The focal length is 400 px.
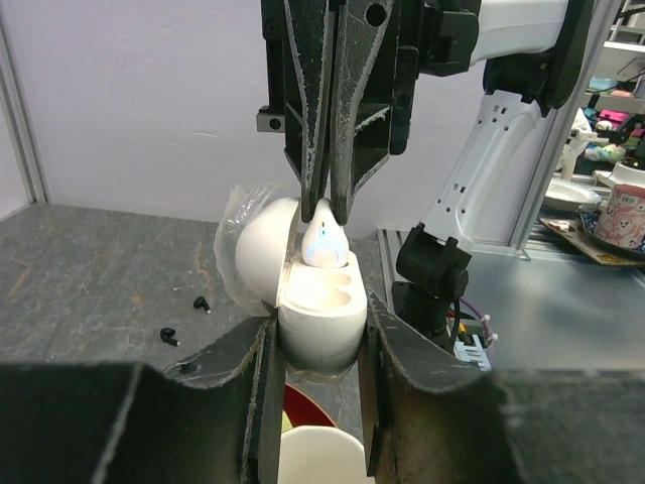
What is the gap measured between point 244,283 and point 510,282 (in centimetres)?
70.1

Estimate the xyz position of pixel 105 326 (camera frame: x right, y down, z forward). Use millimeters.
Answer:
(-292, 108, 513)

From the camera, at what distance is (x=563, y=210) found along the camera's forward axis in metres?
1.001

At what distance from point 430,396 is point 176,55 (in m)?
0.795

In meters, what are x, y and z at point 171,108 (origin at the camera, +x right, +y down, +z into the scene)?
(-0.296, -0.255, 0.742)

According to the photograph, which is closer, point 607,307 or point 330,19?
point 330,19

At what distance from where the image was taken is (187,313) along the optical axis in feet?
1.818

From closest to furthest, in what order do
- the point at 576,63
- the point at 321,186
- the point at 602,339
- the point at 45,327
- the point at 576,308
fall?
1. the point at 321,186
2. the point at 576,63
3. the point at 45,327
4. the point at 602,339
5. the point at 576,308

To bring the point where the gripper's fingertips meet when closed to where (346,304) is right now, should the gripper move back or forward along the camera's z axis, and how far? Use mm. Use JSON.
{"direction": "back", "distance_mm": 46}

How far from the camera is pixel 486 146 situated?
47.1cm

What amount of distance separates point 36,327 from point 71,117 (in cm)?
45.7

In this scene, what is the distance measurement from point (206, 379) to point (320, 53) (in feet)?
0.409

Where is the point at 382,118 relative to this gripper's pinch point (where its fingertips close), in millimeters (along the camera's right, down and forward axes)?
(27, -77, 36)

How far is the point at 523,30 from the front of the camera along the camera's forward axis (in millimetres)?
375

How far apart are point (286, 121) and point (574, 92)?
702mm

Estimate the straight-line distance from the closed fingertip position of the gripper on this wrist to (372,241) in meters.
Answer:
0.657

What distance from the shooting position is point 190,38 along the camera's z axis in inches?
26.96

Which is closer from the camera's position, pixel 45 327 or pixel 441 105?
pixel 45 327

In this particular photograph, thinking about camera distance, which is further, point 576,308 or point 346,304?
point 576,308

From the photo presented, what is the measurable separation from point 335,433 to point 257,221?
0.220 m

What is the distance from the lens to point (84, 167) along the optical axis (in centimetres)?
80.4

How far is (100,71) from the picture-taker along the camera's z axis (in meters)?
0.717

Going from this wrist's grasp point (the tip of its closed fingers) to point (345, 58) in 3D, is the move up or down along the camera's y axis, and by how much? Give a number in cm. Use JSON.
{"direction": "up", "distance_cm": 8.7}

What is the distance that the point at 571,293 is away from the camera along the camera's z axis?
70.2 centimetres

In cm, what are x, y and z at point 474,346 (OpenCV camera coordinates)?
(20.5, 14.5, 55.4)

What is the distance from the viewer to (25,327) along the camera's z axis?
49.6 cm

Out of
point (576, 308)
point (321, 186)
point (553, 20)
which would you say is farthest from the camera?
point (576, 308)
